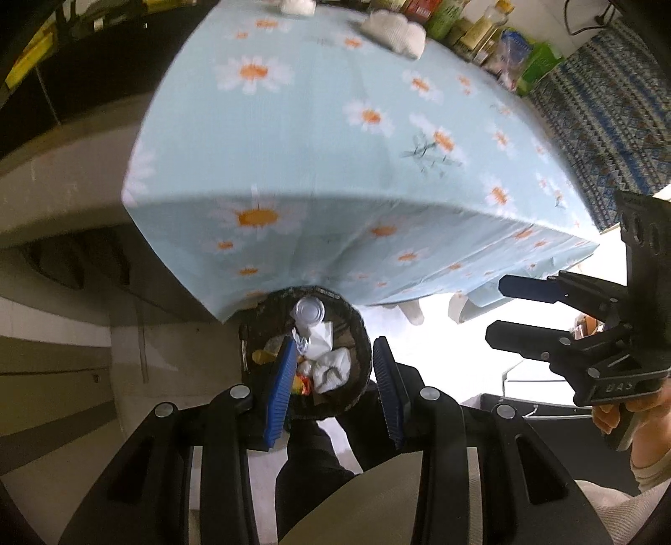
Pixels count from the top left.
Which is farther away in this picture, the point at <505, 361> or the black-lined bin?
Answer:
the point at <505, 361>
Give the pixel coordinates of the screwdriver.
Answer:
I don't see the screwdriver anywhere in the frame.
